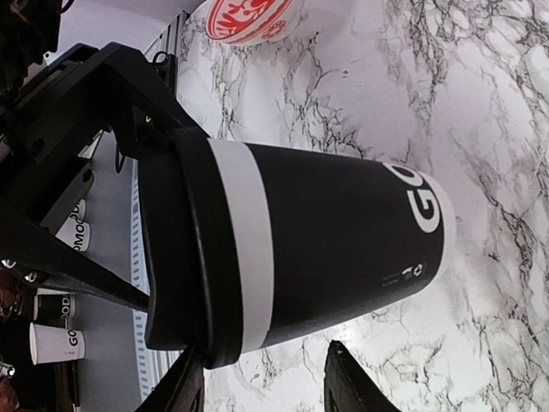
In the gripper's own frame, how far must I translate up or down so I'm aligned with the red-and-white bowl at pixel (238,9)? up by 149 millimeters
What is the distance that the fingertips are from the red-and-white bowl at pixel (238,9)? around 341 millimeters
